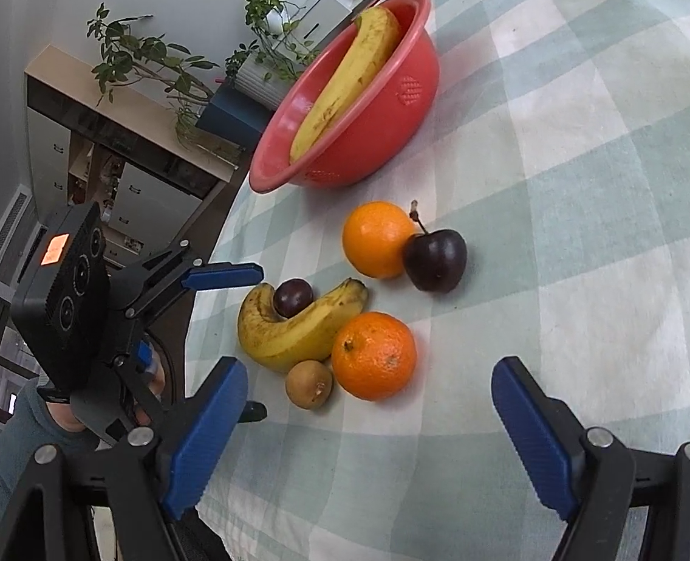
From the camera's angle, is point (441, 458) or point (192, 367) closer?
point (441, 458)

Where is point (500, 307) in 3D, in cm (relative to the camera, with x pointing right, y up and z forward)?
(6.1, -1.1, 13.8)

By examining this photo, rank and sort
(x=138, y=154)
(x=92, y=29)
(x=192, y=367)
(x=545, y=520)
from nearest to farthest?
(x=545, y=520)
(x=192, y=367)
(x=92, y=29)
(x=138, y=154)

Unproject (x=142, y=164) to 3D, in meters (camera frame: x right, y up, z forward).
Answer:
(-1.973, 1.087, 3.091)

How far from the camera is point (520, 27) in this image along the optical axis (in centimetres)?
18.4

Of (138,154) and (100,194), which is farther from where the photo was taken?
(100,194)

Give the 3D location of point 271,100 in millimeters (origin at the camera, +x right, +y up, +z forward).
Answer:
(-498, 1177, 2224)

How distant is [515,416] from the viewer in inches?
3.43

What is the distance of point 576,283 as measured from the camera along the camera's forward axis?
0.376 ft

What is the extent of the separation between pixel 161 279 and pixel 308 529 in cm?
18.9

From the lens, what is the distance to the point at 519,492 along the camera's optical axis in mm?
99

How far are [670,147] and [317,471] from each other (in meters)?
0.22

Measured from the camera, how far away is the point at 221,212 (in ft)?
9.45

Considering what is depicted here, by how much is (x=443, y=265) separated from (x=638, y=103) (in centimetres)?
11.4

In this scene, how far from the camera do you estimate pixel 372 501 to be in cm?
14.5

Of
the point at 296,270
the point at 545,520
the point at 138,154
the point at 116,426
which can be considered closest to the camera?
the point at 545,520

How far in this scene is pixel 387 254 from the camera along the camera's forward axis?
174 millimetres

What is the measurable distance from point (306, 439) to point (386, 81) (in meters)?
0.20

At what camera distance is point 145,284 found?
0.23 meters

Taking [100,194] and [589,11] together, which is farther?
[100,194]

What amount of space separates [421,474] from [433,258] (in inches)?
3.54

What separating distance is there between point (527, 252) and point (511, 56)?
0.14 m

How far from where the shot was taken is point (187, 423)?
0.265ft
